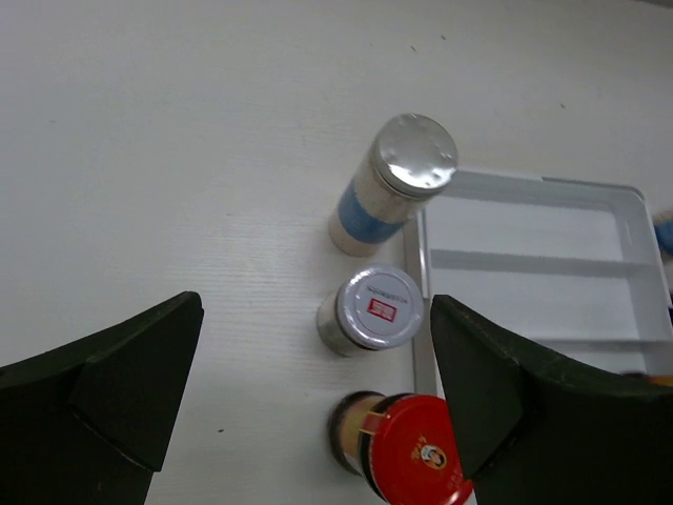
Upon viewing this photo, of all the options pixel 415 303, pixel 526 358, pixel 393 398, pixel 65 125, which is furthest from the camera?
pixel 65 125

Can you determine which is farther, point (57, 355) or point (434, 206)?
point (434, 206)

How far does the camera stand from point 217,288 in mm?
366

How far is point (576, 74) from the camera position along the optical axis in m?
0.54

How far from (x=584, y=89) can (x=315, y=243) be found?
1.400ft

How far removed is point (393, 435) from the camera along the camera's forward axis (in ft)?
0.76

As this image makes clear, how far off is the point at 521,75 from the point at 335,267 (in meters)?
0.36

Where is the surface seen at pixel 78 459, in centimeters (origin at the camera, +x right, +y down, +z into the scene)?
(-4.9, 4.0, 8.0)

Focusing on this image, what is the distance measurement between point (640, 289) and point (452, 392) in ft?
1.45

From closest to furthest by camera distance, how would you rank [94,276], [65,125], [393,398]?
[393,398] < [94,276] < [65,125]

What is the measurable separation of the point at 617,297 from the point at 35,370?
1.729 ft

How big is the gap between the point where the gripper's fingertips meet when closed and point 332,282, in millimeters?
241

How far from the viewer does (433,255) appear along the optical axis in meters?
0.40

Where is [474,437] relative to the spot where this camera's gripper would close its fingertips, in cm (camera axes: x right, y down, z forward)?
(4.2, 2.9, -4.6)

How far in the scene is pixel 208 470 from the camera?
1.065 feet

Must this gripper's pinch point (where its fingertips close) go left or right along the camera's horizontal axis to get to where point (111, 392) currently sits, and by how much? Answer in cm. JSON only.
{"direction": "left", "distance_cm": 4.3}

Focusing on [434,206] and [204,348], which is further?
[434,206]

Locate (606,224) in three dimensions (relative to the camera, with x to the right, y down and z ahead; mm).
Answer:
(321, -37, 473)

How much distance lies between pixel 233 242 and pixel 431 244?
0.19 metres

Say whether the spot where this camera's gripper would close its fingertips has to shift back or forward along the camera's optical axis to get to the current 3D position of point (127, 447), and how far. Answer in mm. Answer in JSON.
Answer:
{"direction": "back", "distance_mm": 51}

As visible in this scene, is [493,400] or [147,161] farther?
[147,161]

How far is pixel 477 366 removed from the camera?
0.333ft

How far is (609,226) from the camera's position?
1.553 ft

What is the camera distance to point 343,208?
352 millimetres

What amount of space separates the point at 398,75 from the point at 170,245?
318mm

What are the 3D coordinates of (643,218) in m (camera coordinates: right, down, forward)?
(0.344, -0.042, 0.446)

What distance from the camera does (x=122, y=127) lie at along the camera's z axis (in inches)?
15.31
